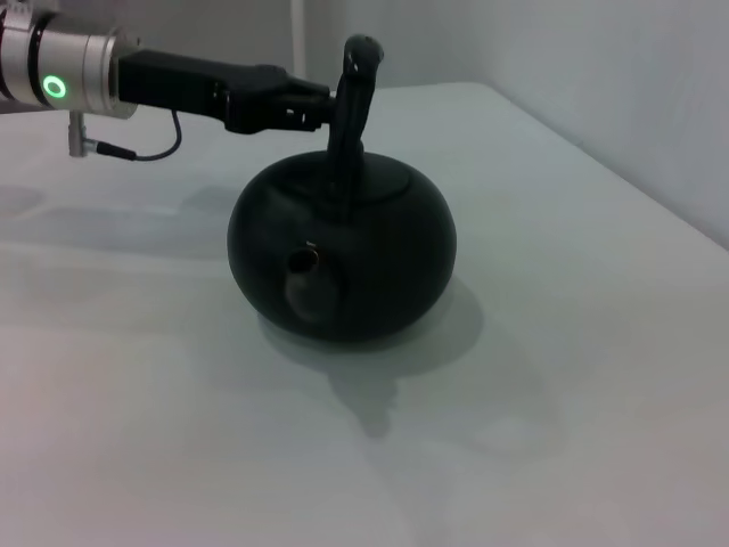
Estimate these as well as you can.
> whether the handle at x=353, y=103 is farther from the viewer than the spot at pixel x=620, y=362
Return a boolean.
false
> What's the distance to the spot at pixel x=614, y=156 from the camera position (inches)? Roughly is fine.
Close to 23 inches.
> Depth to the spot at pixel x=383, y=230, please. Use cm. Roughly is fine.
Looks like 33 centimeters.
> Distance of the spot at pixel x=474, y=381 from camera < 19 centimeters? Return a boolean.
false
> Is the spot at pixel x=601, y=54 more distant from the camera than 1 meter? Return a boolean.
false
